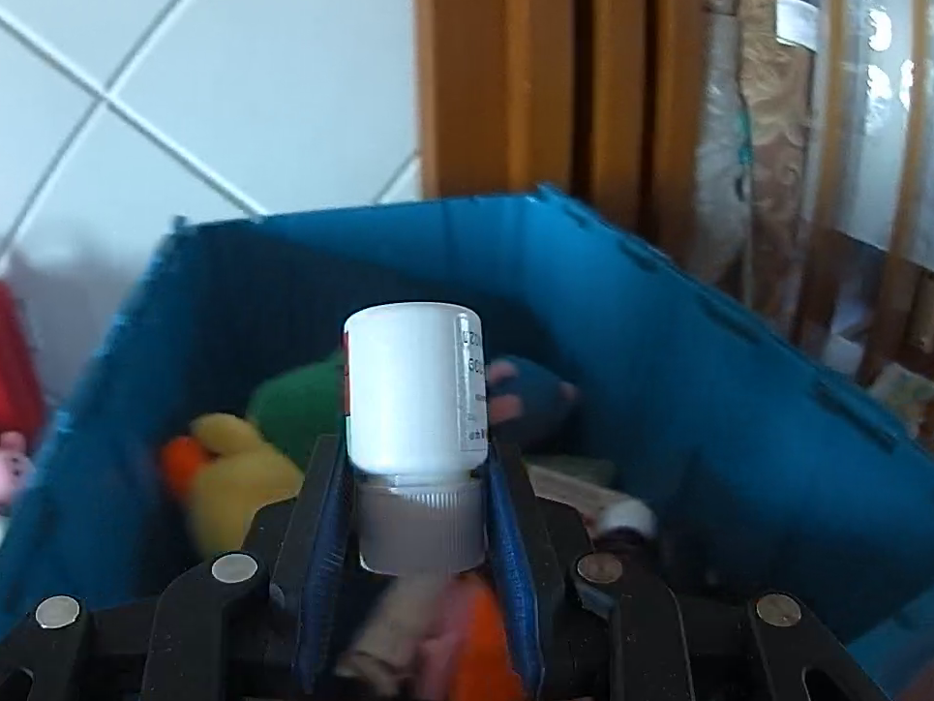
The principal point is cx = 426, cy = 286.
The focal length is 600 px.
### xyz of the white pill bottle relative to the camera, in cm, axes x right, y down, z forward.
(0.0, 1.7, 11.0)

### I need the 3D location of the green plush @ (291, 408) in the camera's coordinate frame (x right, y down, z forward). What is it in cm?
(-8.3, 7.1, 38.1)

